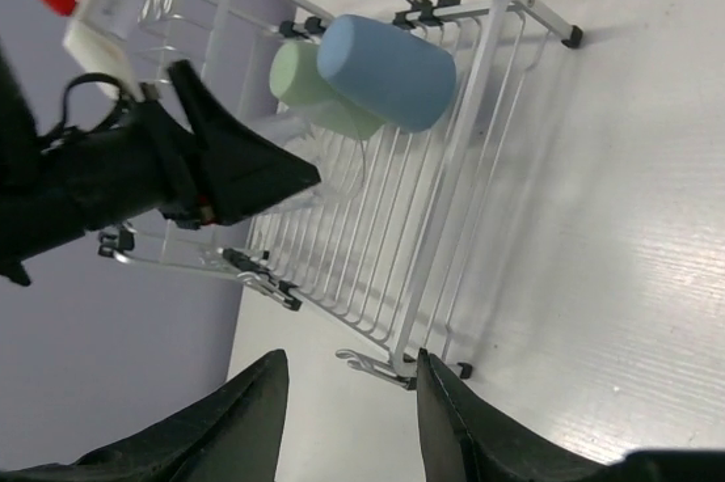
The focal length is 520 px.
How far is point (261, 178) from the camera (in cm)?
34.5
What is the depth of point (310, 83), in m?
0.476
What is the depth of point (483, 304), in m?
0.463
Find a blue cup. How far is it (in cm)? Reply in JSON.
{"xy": [391, 72], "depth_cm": 42.0}
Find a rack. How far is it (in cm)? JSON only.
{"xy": [379, 259], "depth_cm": 58.0}
